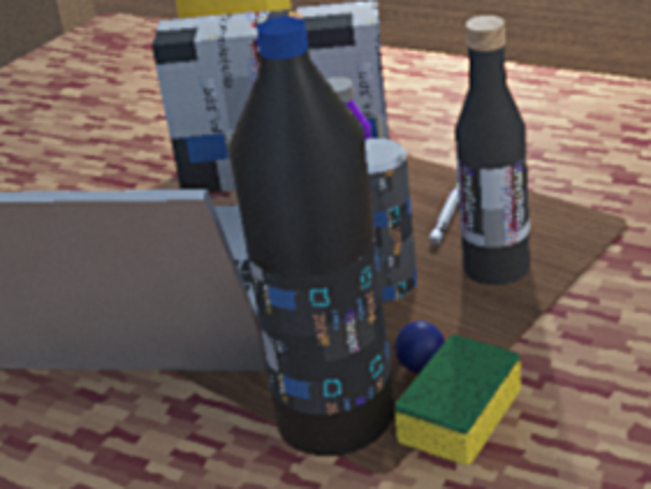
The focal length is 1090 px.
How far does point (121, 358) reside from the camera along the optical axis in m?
0.89

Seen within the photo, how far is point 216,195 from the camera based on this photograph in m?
1.13

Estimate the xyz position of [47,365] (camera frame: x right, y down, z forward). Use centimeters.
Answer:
(-22.2, 9.5, 91.3)

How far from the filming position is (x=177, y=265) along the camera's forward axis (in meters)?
0.77

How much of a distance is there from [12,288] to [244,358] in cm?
17.9

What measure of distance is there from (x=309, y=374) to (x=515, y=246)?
0.831 ft

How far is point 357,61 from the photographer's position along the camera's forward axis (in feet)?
3.44

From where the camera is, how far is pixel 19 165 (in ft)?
4.05

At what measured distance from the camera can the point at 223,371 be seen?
2.908ft

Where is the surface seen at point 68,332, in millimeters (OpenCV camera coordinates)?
(-195, 66, 866)

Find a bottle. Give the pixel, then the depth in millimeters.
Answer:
(492, 163), 871 millimeters

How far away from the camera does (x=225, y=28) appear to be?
1056 mm

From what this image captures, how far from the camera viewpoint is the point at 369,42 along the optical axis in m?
1.04

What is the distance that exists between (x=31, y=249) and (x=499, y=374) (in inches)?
13.38

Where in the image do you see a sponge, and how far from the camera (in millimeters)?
(457, 399), 771 millimeters

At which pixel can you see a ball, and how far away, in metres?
[418, 346], 0.829 metres
